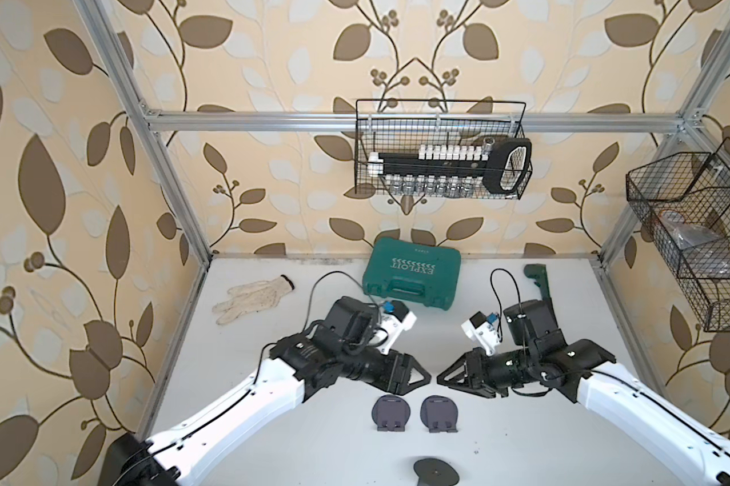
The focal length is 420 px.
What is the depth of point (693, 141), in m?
0.90
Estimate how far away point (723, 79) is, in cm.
83.9
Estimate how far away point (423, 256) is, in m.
1.16
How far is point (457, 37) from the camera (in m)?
0.81
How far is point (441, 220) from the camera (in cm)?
118.0
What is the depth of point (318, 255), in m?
1.25
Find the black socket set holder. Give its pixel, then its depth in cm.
(438, 169), 85.5 cm
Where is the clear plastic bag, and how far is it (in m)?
(704, 253), 0.715 m
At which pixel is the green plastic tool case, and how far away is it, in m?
(394, 266), 1.135 m
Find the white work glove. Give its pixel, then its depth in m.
(257, 296), 1.127 m
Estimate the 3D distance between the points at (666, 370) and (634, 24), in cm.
76.2
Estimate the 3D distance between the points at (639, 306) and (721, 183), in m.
0.42
